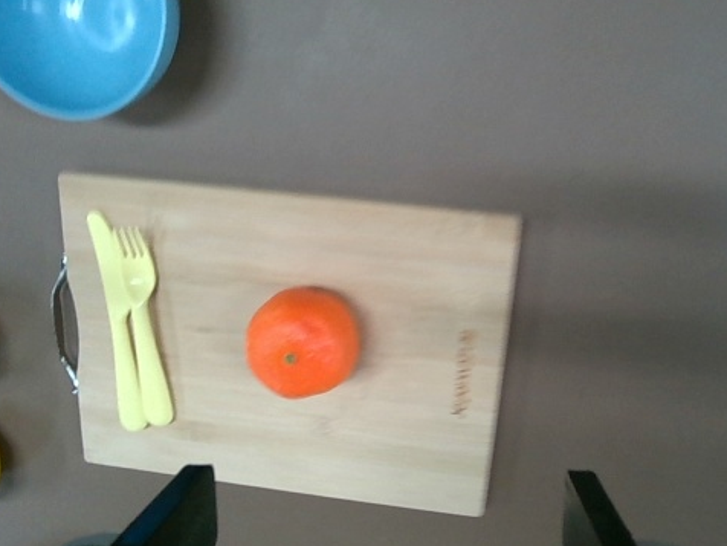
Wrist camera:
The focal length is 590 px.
Which is physically smaller: the orange at pixel (x=303, y=334), or the cutting board at pixel (x=400, y=436)?
Answer:
the orange
Compared with the cutting board at pixel (x=400, y=436), is the orange at pixel (x=303, y=334) down or up in the picture?
Answer:
up
